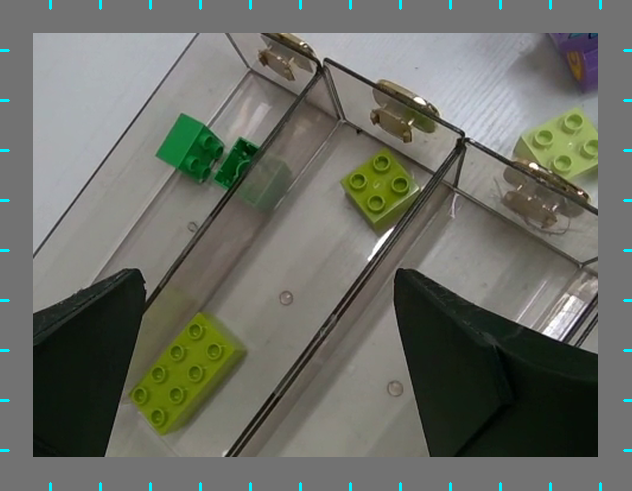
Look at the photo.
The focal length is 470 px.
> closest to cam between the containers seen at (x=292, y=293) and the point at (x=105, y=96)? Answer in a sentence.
Between the containers seen at (x=292, y=293) and the point at (x=105, y=96), the one that comes first in depth is the containers seen at (x=292, y=293).
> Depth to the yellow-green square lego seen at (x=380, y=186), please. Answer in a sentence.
The camera depth at the yellow-green square lego seen at (x=380, y=186) is 254 mm.
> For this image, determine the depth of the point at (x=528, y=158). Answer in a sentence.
The distance between the lens and the point at (x=528, y=158) is 249 mm.
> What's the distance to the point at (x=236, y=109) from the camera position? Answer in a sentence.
The z-distance from the camera to the point at (x=236, y=109) is 304 mm.
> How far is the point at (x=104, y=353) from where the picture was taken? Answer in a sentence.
Measured from the camera, the point at (x=104, y=353) is 118 mm away.
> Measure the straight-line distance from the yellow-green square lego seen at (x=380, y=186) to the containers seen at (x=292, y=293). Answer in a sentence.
From the yellow-green square lego seen at (x=380, y=186) to the containers seen at (x=292, y=293) it is 79 mm.
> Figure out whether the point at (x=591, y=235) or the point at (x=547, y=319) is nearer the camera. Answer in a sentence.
Comparing the point at (x=547, y=319) with the point at (x=591, y=235), the nearer to the camera is the point at (x=591, y=235).
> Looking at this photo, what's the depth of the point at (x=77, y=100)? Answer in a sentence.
In this image, the depth of the point at (x=77, y=100) is roughly 336 mm.
